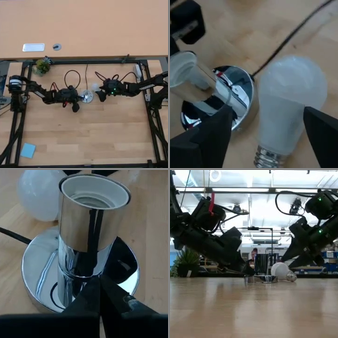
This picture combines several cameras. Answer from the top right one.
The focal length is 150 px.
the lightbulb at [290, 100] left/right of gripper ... right
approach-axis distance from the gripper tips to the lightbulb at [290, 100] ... 0.02 m
